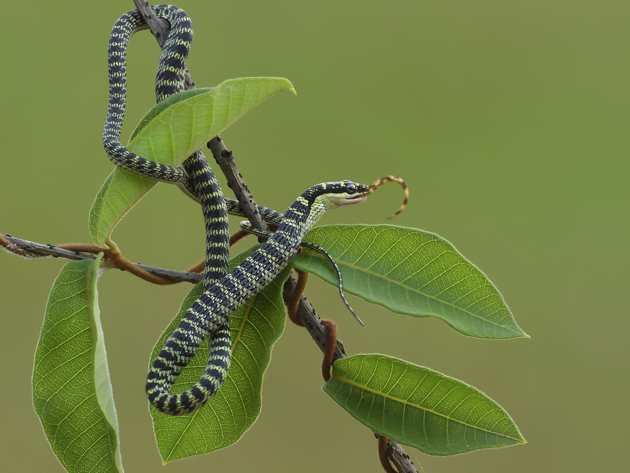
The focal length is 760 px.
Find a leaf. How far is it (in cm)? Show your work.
Position in the image: (410, 276)
Edge pixels: (306, 236), (525, 335)
Apparent size = sqrt((525 - 306)**2 + (335 - 236)**2) = 240 px
True size ~ 12.0 cm
Depth = focal length * true size / apparent size = 760 * 12.0 / 240 = 38.0 cm
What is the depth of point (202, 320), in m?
0.373
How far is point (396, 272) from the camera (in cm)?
38.2
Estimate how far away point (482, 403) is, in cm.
37.7
